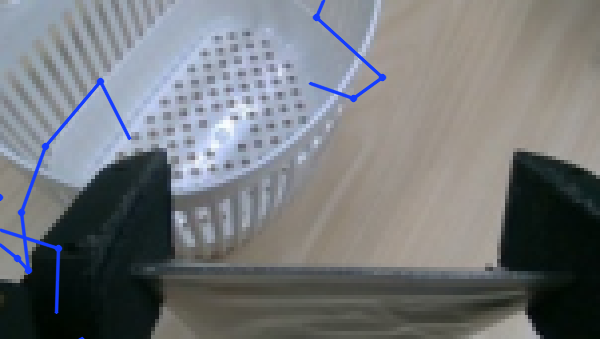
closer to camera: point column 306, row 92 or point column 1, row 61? Point column 1, row 61
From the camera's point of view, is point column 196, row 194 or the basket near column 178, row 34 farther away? The basket near column 178, row 34
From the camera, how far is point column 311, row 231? 272mm
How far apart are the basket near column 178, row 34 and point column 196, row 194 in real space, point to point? 146mm
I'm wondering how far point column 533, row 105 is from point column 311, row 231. 142mm
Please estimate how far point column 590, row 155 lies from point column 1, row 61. 280mm
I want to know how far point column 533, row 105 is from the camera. 309mm
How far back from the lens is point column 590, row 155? 300mm
